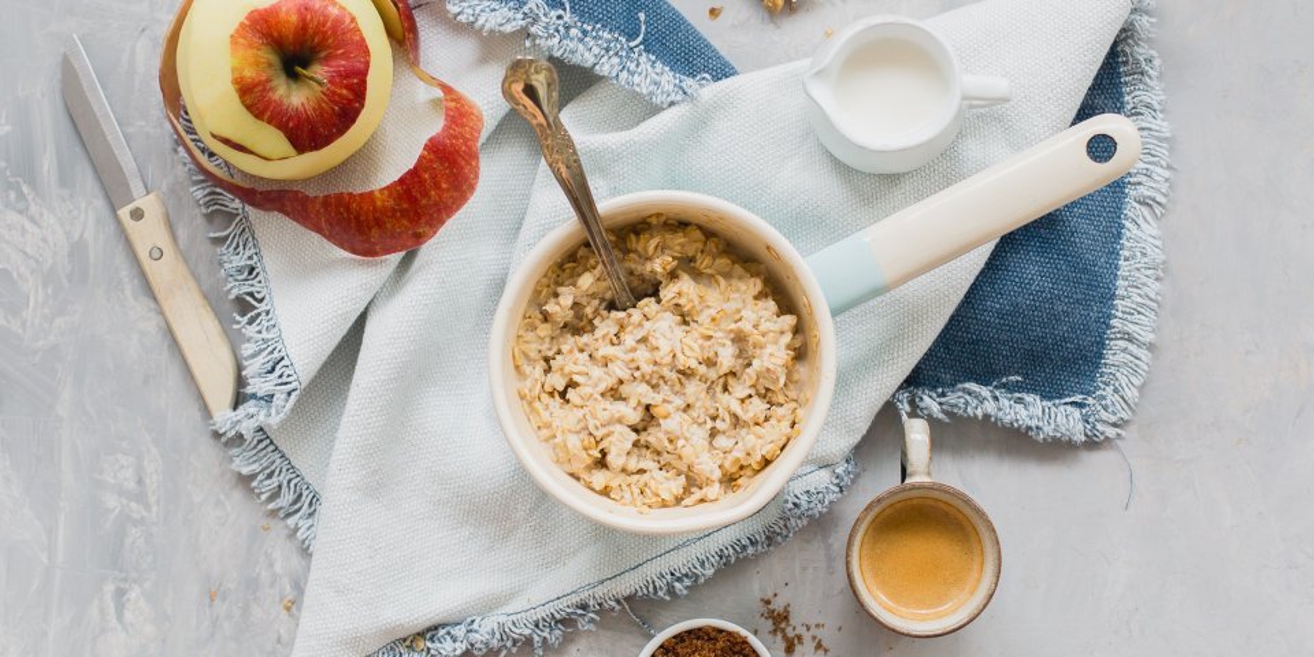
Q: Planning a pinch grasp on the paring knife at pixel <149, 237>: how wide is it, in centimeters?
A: Somewhere near 2.0 centimeters.
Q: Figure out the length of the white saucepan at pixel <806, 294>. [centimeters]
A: It's about 30.4 centimeters long.
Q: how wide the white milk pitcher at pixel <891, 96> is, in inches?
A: 2.9 inches wide.
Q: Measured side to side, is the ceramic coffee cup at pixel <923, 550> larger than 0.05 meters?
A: Yes.
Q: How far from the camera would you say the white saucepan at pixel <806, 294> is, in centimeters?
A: 75.6 centimeters.
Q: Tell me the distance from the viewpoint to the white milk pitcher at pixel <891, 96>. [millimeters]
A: Roughly 806 millimeters from the viewpoint.
